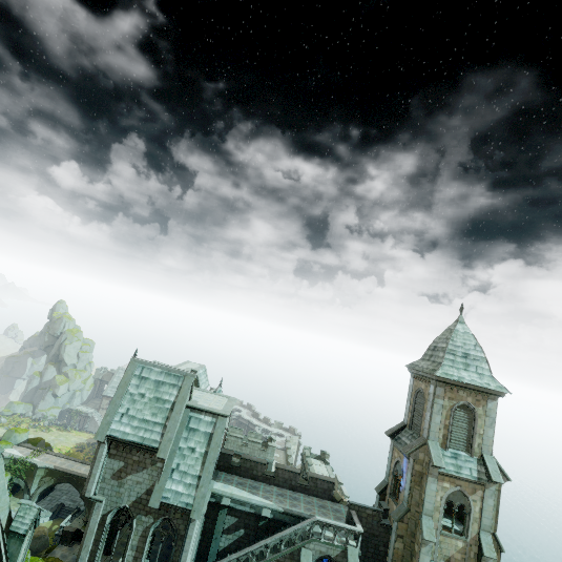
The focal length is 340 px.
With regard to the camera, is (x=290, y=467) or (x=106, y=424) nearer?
(x=106, y=424)

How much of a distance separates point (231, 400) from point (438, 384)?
1808 centimetres

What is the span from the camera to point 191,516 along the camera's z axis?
24.2 m

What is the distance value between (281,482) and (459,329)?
20948 mm

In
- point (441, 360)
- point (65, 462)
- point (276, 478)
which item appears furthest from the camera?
point (65, 462)

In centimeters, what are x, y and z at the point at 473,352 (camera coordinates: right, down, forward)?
(1574, 593, 2879)

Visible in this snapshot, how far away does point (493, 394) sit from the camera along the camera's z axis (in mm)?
27396

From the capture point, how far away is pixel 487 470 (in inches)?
1022

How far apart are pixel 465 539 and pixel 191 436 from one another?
829 inches

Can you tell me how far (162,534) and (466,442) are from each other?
77.2 feet

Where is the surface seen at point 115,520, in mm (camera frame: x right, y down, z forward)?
(-13301, 19113, 27147)

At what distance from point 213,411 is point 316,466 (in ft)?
97.2

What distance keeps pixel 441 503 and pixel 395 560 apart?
17.6ft

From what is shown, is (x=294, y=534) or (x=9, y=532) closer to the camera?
(x=9, y=532)

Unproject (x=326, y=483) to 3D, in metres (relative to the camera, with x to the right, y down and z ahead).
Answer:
(3.97, 18.43, 31.64)

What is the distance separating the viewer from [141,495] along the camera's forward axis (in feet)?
81.3

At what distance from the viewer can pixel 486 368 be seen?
2838 centimetres

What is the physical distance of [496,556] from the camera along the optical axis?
26.0 meters

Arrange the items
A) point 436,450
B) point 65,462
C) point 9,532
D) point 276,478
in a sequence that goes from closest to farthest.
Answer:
point 9,532 < point 436,450 < point 276,478 < point 65,462

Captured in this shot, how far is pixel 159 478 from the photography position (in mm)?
24891

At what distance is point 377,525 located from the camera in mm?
28016

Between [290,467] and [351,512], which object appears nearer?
[351,512]

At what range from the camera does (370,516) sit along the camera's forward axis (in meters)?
28.1
